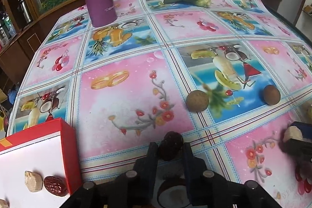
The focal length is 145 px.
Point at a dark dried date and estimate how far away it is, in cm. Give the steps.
Position in the image: (171, 143)
Endpoints: (162, 159), (178, 133)
Apparent size = √((178 - 162)² + (159 - 133)²) = 31 px
Real size ≈ 2.7 cm
Distance = focal length × real size / apparent size = 145 × 2.7 / 31 = 12.6 cm
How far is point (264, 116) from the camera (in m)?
0.145
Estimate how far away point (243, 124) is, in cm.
14.1
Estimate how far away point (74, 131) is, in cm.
13.0
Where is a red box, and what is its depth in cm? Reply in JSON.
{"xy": [66, 138], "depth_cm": 10.7}
